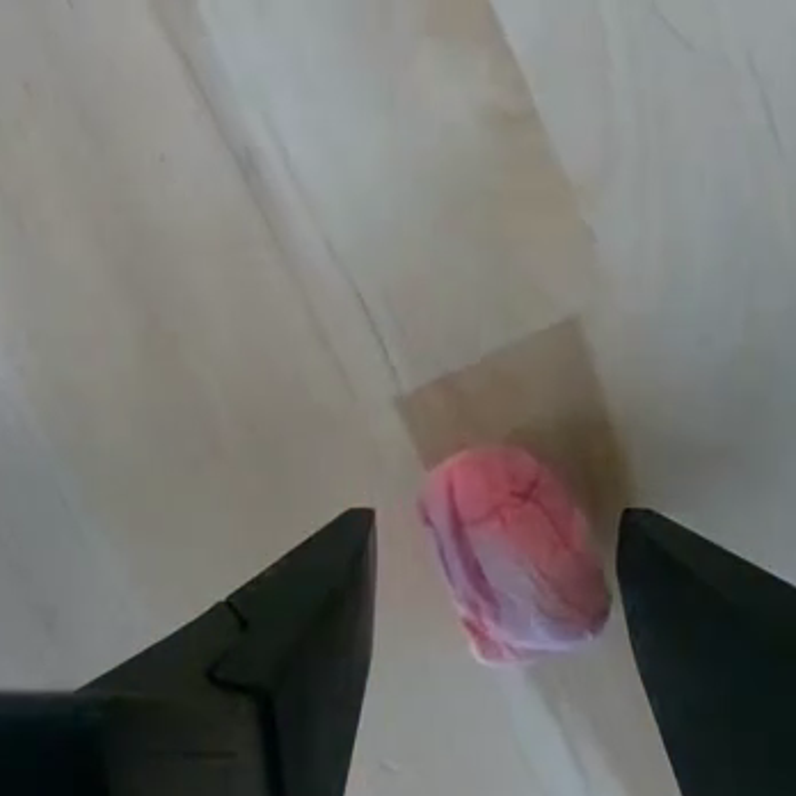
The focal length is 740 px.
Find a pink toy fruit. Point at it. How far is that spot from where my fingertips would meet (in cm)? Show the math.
Where the fingertips would meet: at (513, 548), depth ~ 11.0 cm
Pink toy fruit: at (506, 550), depth ~ 9.8 cm
Forward = object depth - fingertip depth = 9.8 - 11.0 = -1.2 cm
Right of the fingertips ~ -0.2 cm
Down from the fingertips ~ -0.2 cm
Straight-line distance = sqrt(forward**2 + right**2 + down**2) = sqrt((-1.2)**2 + (-0.2)**2 + (-0.2)**2) = 1.2 cm
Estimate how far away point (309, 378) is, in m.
0.115
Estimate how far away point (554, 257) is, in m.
0.114
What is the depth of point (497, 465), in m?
0.104
